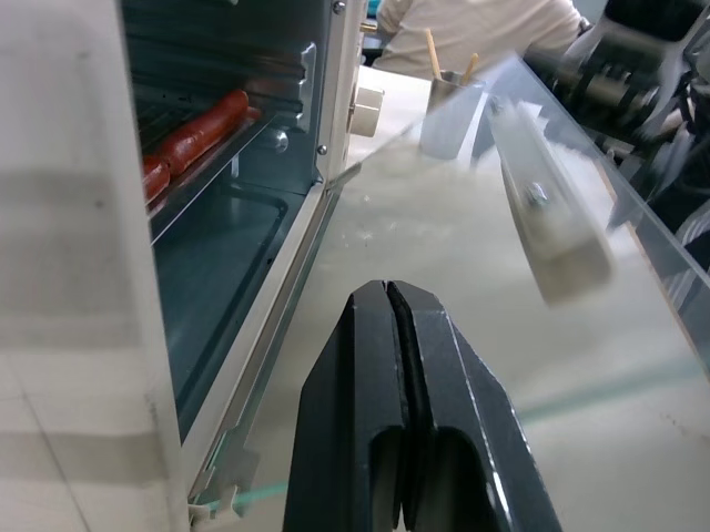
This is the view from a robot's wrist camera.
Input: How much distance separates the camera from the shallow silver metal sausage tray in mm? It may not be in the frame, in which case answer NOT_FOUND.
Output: 260 millimetres.
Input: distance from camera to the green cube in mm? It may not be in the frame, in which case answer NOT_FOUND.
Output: NOT_FOUND
